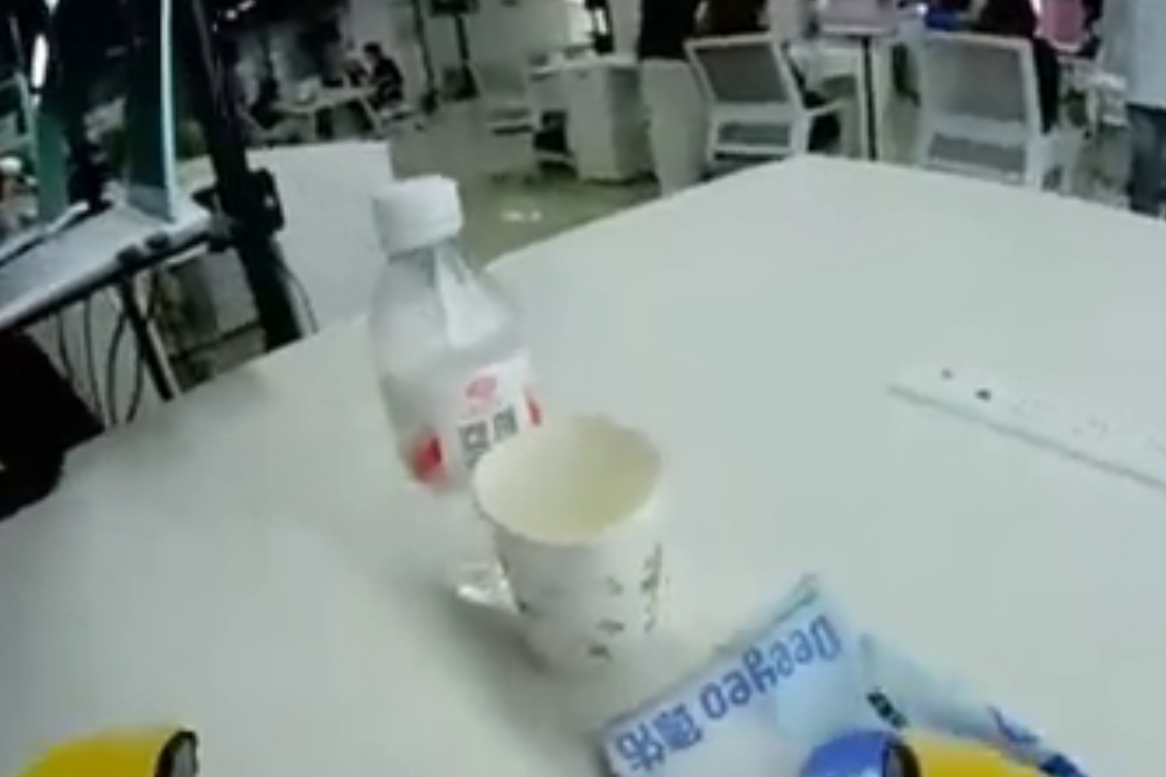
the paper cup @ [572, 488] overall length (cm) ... 9
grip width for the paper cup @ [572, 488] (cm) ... 6
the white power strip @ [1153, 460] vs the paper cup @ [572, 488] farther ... white power strip
